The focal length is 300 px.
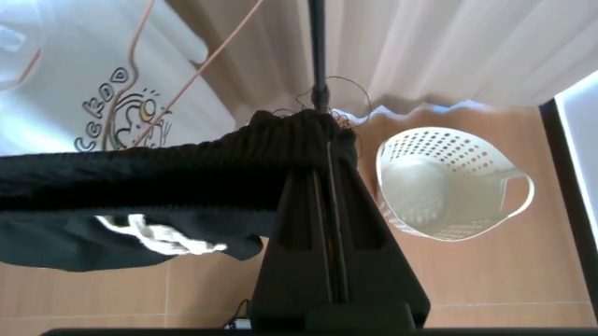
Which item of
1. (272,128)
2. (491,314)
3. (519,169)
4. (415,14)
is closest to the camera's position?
(272,128)

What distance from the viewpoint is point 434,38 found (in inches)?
33.18

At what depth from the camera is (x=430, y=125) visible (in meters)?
1.333

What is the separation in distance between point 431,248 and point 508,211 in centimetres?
36.4

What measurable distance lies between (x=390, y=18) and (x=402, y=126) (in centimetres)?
67.2

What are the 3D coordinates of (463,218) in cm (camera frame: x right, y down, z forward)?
(61.5, 20.0, 109.6)

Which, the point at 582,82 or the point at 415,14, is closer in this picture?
the point at 415,14

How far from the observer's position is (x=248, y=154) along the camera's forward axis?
0.374ft

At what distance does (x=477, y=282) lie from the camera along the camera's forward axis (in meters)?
1.142

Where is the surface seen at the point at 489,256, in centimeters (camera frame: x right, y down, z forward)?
(75.5, 35.9, 116.6)

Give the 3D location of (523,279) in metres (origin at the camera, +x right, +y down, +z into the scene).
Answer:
(0.866, 0.439, 1.131)

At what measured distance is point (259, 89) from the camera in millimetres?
1035

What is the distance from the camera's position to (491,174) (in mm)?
1023

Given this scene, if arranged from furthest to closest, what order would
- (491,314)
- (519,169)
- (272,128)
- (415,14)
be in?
(491,314)
(519,169)
(415,14)
(272,128)

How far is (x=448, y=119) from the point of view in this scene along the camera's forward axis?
4.407 ft

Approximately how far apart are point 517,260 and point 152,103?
1.361 meters

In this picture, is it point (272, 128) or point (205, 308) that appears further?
point (205, 308)

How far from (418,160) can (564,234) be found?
0.623 meters

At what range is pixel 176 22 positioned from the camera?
565 mm

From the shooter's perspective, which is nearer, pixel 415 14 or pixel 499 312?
pixel 415 14

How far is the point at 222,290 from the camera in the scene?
1244 millimetres

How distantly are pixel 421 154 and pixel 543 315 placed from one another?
0.725m

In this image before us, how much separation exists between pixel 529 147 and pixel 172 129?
55.08 inches
